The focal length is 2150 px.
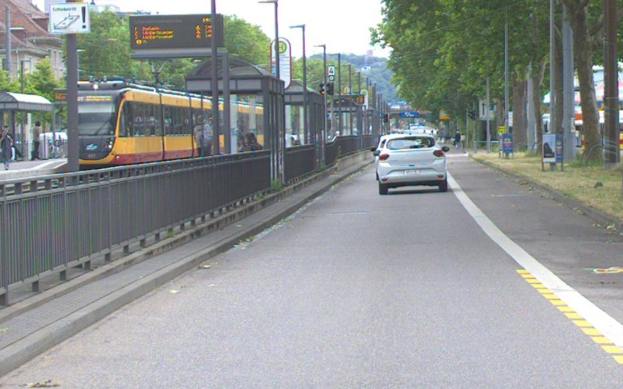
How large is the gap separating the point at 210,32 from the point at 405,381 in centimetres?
2500

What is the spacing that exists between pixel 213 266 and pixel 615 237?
8760mm

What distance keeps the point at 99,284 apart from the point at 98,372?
570 cm

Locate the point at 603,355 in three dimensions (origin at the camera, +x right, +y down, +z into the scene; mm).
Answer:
(2128, 1165, 15653)

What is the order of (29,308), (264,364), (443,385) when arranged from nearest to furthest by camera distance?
(443,385) → (264,364) → (29,308)

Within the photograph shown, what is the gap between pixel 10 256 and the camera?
16.3m

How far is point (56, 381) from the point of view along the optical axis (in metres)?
13.4

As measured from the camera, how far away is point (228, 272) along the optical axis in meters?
24.5

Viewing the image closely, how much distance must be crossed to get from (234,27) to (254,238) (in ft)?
20.9

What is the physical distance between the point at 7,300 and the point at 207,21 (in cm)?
2262

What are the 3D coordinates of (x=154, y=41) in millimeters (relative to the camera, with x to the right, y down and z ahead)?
(-2798, -2728, 38620)

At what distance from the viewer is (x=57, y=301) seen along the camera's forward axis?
17890 mm

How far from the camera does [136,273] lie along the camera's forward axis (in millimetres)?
22038

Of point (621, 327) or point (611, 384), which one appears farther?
point (621, 327)

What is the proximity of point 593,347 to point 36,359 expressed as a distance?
14.5ft

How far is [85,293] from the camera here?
18.8 metres

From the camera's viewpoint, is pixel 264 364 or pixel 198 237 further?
pixel 198 237

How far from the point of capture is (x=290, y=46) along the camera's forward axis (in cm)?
5642

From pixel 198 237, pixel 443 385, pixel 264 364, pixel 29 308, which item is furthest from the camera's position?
pixel 198 237

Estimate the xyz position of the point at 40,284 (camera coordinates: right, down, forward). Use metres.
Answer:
(-2.18, 0.73, 17.46)

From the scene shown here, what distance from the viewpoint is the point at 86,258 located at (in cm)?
1980

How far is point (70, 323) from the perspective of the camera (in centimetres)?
1652

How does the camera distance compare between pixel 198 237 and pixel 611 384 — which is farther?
pixel 198 237
